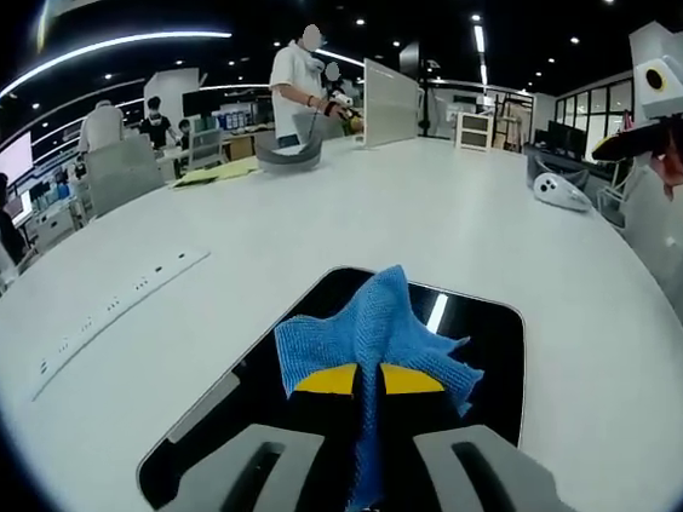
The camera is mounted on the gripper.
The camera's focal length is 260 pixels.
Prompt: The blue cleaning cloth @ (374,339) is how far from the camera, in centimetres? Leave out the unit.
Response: 12.6

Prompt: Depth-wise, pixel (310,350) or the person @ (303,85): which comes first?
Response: pixel (310,350)

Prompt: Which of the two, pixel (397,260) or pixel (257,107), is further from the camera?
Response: pixel (257,107)

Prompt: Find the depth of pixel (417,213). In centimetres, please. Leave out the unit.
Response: 33.0

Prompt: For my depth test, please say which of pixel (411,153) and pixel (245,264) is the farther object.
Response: pixel (411,153)

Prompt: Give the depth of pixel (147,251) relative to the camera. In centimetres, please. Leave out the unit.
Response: 27.6

